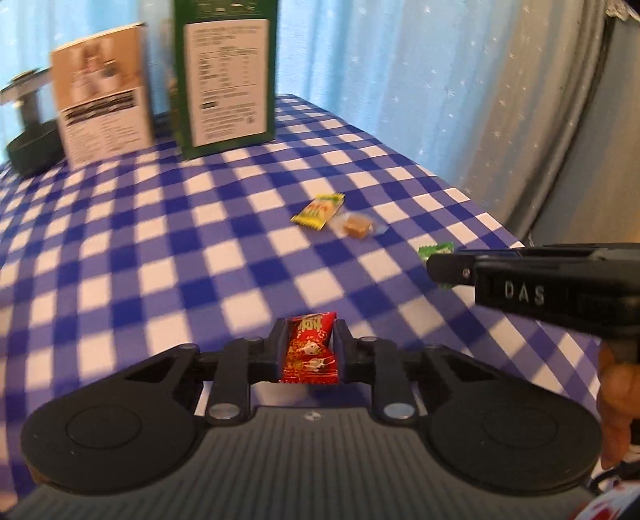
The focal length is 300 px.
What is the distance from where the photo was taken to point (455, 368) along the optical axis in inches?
3.19

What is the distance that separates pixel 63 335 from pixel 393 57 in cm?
79.4

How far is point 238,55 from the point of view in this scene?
277mm

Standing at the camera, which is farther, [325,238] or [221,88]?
[221,88]

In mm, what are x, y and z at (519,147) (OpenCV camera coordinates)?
(727, -370, 814)

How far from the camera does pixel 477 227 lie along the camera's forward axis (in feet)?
0.95

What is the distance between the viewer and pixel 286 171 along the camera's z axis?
0.32 metres

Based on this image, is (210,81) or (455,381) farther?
(210,81)

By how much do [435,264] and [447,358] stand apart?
11.2 cm

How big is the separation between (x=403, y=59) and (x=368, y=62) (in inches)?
3.68

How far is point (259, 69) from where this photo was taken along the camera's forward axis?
0.30m

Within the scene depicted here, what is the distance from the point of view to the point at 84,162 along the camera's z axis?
1.060 feet

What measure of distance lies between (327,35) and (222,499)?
0.76 meters

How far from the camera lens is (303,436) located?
0.05 meters

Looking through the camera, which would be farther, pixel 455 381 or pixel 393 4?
pixel 393 4

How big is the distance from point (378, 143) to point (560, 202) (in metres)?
0.92

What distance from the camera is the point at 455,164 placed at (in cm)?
92.8

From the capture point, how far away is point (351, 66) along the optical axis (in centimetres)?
61.6

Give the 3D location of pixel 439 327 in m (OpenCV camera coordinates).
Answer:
(0.092, 0.054, 0.198)

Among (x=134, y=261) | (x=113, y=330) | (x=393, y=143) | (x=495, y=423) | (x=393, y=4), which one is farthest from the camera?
(x=393, y=143)

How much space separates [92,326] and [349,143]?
1.212ft

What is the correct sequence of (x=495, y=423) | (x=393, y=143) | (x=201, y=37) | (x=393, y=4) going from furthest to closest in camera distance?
1. (x=393, y=143)
2. (x=393, y=4)
3. (x=201, y=37)
4. (x=495, y=423)

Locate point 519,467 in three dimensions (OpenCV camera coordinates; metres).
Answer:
(0.039, 0.041, 0.035)
